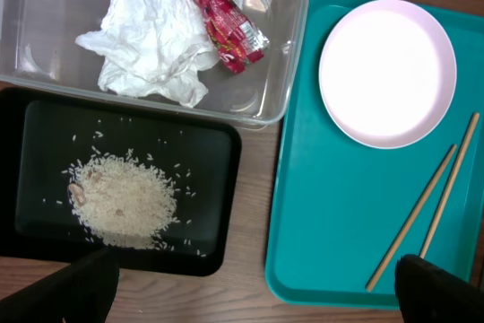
tool tip to the red wrapper located at (240,40) - 11.9 in
distance, fingertips to the black tray located at (29,227) - 15.4 in
